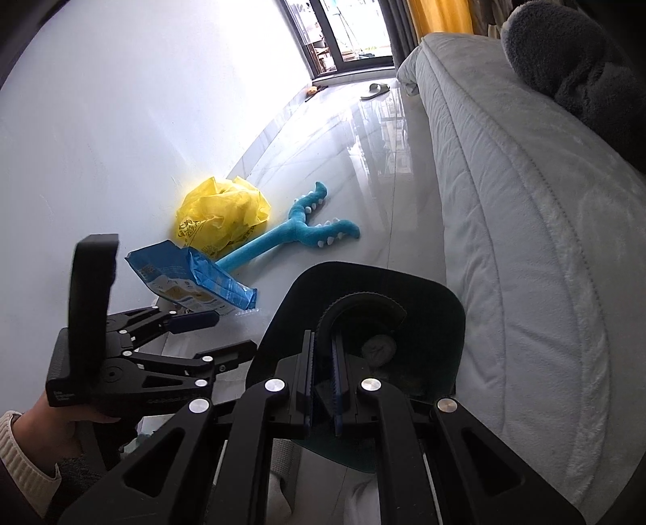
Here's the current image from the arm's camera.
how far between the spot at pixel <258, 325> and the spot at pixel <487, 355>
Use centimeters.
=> approx. 57.2 centimeters
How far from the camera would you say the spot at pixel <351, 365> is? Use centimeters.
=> approx. 9.3 centimeters
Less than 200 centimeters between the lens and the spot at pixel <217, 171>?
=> yes
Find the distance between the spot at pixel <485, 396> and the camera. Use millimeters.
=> approx. 120 millimeters
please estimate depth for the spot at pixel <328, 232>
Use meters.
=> approx. 0.691 meters
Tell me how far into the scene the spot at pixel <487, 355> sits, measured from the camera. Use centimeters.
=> approx. 13.7 centimeters
